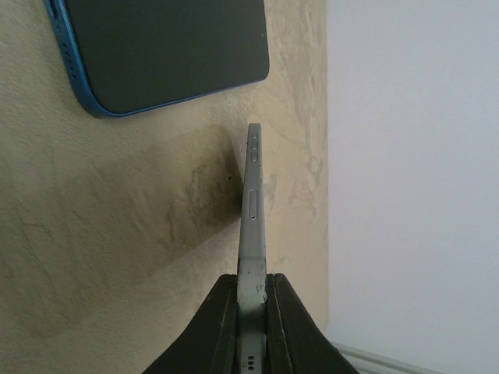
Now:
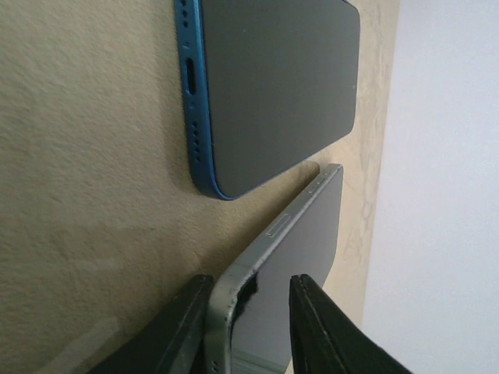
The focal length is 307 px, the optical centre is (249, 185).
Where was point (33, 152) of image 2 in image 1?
out of view
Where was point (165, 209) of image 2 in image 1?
[50, 120]
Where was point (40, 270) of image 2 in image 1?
out of view
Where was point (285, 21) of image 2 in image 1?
out of view
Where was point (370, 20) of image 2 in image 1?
out of view
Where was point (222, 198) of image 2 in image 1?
[106, 113]
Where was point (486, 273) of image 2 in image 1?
[429, 213]
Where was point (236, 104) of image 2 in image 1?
[106, 31]
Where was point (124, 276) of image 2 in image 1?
[13, 171]
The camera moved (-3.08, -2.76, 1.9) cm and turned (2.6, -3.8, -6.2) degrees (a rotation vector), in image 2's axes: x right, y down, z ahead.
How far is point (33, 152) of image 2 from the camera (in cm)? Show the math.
In image 1: out of view, so can't triangulate
Estimated depth ≈ 5.0 cm
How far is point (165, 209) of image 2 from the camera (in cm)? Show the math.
In image 1: (50, 120)
Lens distortion: small
Without the rotation = (50, 120) rotated by (-2.6, 3.8, 6.2) degrees = (86, 118)
Parallax in y = 118 - 209 = -91 px
Pixels from centre = 118 - 185 = -67 px
Depth = (focal length × move down - pixels from centre × move ahead) / parallax = (307 × (-2.76) - (-67) × 1.9) / (-91) = (-847.32 - (-127.3)) / (-91) = -720.02 / (-91) = 7.9 cm
